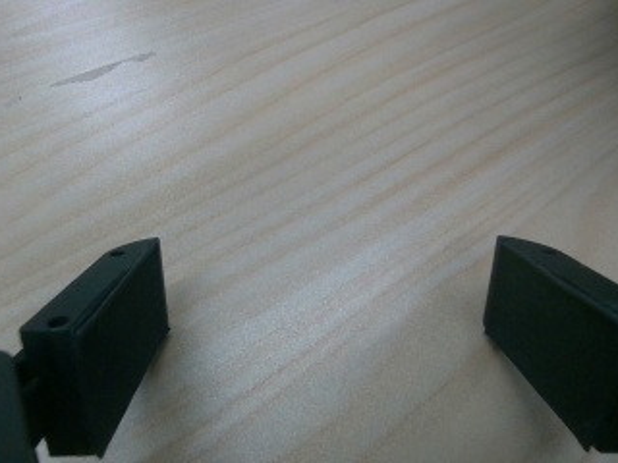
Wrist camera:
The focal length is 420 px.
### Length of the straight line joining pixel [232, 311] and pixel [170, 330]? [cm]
About 1.8 centimetres apart.

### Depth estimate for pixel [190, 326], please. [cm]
Maybe 11.6 centimetres.

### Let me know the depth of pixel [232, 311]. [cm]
Roughly 11.9 centimetres.

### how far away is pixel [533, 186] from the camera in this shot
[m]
Estimated at 0.146 metres.

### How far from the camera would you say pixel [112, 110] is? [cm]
Estimated at 15.3 centimetres.

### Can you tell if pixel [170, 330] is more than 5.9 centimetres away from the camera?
yes

